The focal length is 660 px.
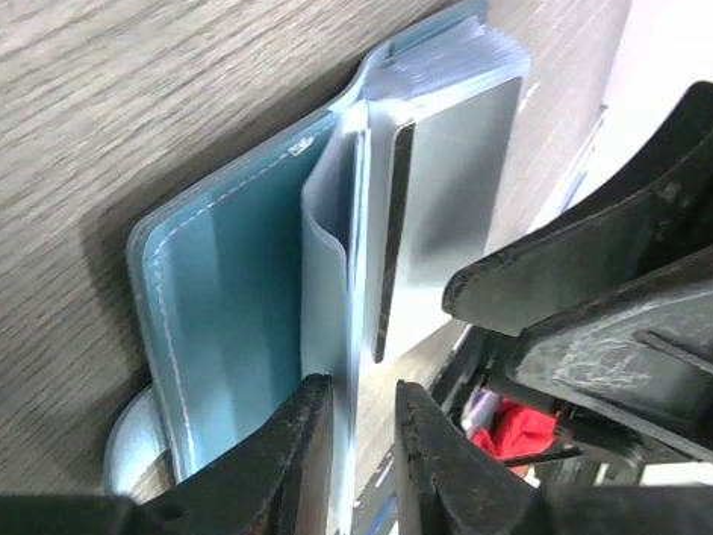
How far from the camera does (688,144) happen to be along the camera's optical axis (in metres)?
0.210

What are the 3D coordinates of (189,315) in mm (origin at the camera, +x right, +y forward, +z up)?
(-32, 128, -10)

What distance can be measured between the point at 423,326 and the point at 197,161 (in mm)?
111

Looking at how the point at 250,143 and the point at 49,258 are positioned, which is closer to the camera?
the point at 49,258

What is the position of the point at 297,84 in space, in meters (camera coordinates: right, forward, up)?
(-0.013, 0.147, 0.040)

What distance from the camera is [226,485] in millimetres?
82

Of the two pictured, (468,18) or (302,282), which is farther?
(468,18)

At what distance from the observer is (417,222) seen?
0.178m

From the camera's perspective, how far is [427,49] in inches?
7.10

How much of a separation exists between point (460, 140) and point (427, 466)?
10.8cm

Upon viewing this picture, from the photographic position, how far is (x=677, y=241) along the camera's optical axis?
22.2 cm

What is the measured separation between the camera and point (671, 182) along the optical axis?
0.209 metres

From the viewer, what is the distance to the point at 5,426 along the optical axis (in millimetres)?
106

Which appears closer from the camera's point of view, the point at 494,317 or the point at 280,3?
the point at 280,3

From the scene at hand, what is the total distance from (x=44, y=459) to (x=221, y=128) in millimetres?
70

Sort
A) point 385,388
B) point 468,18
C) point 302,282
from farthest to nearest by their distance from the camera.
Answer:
point 385,388 > point 468,18 > point 302,282

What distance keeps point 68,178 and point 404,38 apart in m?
0.108

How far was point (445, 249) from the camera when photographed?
7.92 inches

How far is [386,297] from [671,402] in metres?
0.088

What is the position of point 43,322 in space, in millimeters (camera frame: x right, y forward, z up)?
(-50, 105, -9)

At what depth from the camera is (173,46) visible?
0.110 m

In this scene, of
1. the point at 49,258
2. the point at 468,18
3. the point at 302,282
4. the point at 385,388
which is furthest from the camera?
the point at 385,388

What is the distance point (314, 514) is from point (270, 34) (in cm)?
9.1
